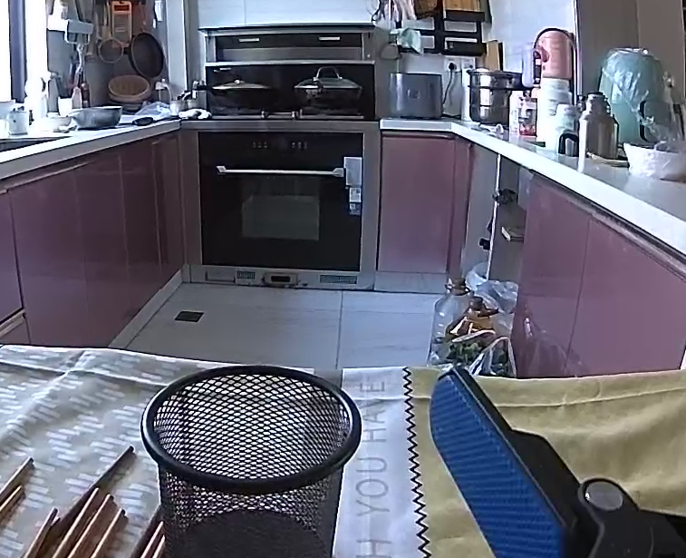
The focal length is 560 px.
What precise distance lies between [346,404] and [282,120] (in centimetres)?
238.7

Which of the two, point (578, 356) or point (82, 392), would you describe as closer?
point (82, 392)

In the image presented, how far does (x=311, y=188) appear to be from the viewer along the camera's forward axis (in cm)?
262.4

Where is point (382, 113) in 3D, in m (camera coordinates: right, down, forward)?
(0.227, -0.837, 2.795)

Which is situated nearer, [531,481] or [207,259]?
[531,481]

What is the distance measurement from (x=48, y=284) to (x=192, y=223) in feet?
4.265

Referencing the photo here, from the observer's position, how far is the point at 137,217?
2.140 metres

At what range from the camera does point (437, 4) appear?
2.801 metres

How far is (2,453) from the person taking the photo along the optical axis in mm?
318

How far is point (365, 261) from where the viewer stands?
275.4cm

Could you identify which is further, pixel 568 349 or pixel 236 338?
pixel 236 338

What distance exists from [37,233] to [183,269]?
1436mm

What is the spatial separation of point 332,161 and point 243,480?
8.076 ft

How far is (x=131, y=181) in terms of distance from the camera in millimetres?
2051

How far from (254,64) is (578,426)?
2.763 meters

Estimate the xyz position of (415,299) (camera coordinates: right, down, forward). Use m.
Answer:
(0.357, 0.104, 2.717)

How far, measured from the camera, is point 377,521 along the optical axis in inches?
12.26

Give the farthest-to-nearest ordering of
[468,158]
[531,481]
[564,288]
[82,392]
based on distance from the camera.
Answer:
[468,158] → [564,288] → [82,392] → [531,481]

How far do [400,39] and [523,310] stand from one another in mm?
1908

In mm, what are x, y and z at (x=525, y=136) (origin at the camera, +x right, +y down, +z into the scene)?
(690, -495, 1933)

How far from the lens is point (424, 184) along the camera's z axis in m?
2.614

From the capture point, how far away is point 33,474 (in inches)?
12.17

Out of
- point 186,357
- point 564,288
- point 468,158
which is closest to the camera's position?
point 564,288
